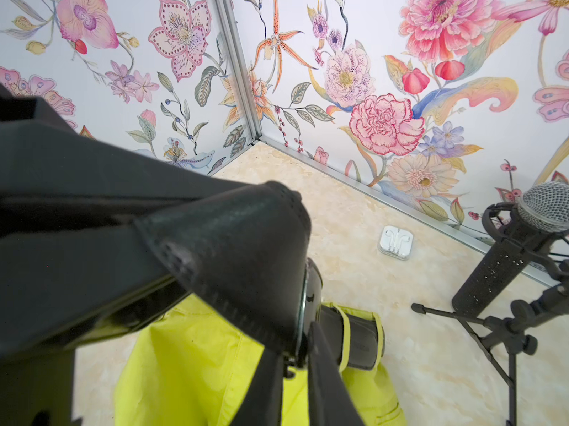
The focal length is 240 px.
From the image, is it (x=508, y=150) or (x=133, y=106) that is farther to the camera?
(x=133, y=106)

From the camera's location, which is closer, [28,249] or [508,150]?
[28,249]

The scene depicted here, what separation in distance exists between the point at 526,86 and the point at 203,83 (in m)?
0.672

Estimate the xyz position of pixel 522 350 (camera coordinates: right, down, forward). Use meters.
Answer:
(0.288, 0.154, 0.281)

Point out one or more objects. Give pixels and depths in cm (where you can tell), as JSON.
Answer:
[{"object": "microphone", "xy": [516, 258], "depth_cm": 27.7}, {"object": "belt", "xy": [358, 343]}, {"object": "white earbud case", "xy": [395, 242], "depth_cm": 46.8}, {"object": "trousers", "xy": [198, 369]}]

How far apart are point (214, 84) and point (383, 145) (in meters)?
0.491

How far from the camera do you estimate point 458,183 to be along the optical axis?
0.434 meters

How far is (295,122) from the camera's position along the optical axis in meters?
0.660

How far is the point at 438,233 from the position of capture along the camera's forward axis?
1.573ft

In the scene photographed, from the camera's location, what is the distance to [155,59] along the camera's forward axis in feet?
1.808

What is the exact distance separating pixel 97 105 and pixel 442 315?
75.4cm

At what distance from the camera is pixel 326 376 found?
0.068 m

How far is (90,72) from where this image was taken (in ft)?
1.595

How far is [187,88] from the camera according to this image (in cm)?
62.8

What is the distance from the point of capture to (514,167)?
357 mm

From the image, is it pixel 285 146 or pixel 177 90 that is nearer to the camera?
pixel 177 90

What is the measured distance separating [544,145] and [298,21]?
0.464 meters

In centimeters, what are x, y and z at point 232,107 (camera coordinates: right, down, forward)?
(-16.2, -31.3, 74.8)
